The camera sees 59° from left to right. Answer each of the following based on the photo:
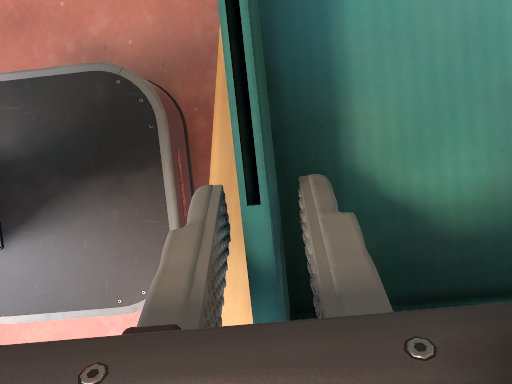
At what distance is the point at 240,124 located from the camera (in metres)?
0.13

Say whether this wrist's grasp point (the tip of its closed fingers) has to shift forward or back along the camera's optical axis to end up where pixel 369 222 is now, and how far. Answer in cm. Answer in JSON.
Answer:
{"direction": "forward", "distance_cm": 4.4}

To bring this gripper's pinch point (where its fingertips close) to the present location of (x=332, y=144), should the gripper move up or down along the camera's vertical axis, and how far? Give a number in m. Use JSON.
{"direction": "up", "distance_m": 0.026}

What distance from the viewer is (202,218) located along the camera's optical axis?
13.8 cm

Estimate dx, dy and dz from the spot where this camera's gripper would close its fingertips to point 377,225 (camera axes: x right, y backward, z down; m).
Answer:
(0.053, -0.044, 0.011)

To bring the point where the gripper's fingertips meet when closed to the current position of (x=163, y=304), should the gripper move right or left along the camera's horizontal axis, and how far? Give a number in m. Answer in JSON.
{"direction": "left", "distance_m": 0.024}

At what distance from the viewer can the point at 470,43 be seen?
7.83 inches

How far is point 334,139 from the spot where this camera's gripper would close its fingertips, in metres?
0.06

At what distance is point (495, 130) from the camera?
0.20m

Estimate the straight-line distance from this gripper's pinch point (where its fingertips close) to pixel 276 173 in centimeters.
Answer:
4.7

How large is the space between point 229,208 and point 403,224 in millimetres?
81

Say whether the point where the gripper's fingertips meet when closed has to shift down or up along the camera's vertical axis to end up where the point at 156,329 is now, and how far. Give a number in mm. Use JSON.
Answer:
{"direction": "down", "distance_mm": 23}

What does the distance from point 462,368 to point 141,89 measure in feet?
2.70

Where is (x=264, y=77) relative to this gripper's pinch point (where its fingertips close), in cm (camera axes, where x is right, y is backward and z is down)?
(0.1, -1.8, -5.1)

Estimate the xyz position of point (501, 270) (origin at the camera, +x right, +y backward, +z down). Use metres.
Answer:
(0.112, -0.206, 0.036)

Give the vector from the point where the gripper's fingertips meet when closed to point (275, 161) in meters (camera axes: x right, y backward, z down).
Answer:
(0.006, -0.044, -0.018)

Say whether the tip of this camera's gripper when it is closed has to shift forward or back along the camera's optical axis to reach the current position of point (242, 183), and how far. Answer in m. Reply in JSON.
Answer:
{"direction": "back", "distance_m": 0.033}

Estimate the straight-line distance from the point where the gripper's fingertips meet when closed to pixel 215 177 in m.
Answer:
0.06

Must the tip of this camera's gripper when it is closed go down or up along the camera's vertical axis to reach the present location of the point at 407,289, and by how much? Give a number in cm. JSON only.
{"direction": "down", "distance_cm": 4.1}

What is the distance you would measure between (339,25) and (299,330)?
0.16 meters
